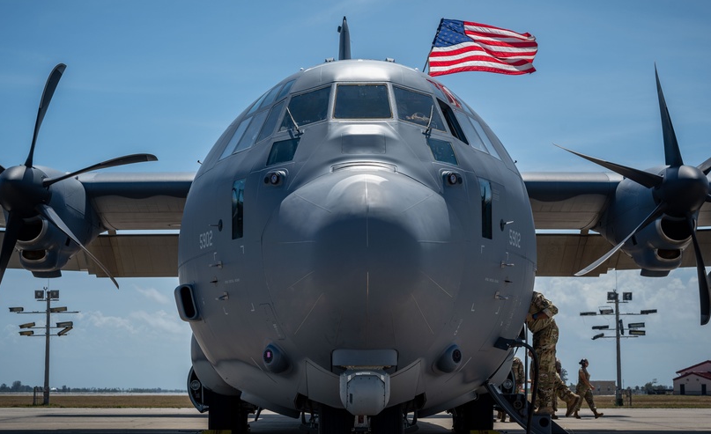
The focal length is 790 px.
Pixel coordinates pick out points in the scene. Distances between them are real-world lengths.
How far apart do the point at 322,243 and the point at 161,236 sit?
39.5 ft

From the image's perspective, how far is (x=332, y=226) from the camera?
20.2 feet

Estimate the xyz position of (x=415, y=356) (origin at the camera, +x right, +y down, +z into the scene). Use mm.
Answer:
(494, 1156, 6563)

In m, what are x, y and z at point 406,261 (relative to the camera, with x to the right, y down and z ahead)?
(0.39, 0.35, 6.11)

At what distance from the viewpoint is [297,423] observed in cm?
1943

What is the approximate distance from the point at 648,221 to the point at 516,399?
459 cm

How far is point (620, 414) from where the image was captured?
82.0ft

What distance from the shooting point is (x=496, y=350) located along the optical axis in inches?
310

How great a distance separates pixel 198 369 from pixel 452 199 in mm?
5024

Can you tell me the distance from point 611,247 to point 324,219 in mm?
12842

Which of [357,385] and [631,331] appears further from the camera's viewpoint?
[631,331]

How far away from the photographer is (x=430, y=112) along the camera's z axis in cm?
844

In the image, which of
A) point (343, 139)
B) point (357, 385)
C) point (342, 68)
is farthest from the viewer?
point (342, 68)

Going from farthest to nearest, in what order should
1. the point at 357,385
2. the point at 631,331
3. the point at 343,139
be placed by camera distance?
the point at 631,331 → the point at 343,139 → the point at 357,385

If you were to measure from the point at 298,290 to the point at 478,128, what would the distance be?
381cm

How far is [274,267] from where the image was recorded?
664cm

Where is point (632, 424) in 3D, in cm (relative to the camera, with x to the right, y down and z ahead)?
(646, 485, 1866)

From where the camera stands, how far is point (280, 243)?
6.59 metres

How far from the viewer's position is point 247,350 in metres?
7.48

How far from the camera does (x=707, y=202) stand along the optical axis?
13100 mm

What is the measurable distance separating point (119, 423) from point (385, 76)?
44.2ft

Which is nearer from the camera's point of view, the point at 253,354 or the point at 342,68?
the point at 253,354
